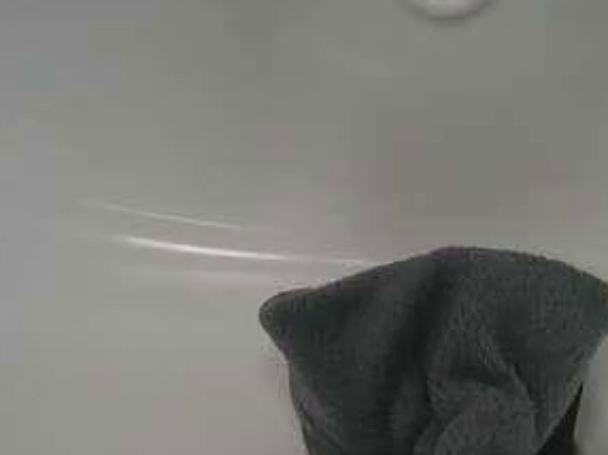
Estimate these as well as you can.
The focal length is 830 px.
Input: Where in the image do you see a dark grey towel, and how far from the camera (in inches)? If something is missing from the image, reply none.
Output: (438,371), 7.2 inches
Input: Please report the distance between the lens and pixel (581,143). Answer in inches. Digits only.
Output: 8.7
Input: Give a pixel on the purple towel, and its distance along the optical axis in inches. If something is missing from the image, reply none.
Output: none
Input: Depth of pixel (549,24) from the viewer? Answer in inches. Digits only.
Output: 8.3
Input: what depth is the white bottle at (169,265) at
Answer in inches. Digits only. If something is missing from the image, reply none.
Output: none
